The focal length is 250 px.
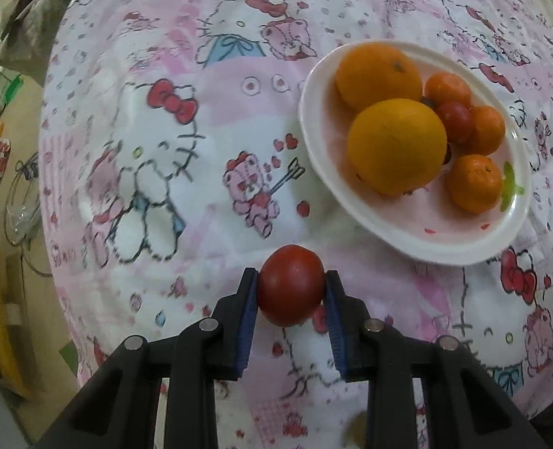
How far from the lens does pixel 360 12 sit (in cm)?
18.0

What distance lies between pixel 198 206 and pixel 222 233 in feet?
0.072

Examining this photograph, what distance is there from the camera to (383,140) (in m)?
0.114

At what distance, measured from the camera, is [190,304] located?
0.135 m

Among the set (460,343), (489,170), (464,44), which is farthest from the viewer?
(464,44)

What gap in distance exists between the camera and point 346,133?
161 mm

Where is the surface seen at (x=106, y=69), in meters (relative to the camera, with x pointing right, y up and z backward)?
(-0.169, 0.147, -0.171)

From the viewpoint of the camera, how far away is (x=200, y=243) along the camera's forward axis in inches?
5.63

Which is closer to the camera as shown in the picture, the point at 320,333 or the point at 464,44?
the point at 320,333

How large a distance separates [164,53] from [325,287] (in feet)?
0.717

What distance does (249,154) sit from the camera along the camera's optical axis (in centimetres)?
15.5

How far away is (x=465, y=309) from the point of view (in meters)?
0.136

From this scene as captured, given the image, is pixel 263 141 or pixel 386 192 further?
pixel 263 141

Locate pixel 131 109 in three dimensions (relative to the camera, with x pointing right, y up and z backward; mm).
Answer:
(-106, 82, -149)

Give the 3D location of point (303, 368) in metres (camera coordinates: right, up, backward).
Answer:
(0.014, -0.084, -0.130)

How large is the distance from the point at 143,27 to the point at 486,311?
0.404m

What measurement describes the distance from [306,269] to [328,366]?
7.1 centimetres

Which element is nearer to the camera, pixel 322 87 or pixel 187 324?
pixel 187 324

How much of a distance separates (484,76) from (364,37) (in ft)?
0.454

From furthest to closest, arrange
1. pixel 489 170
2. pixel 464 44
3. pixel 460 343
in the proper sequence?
pixel 464 44
pixel 489 170
pixel 460 343

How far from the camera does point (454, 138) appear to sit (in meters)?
0.139

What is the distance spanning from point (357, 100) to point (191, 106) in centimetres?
11.5

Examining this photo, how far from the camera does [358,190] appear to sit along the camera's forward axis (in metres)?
0.144
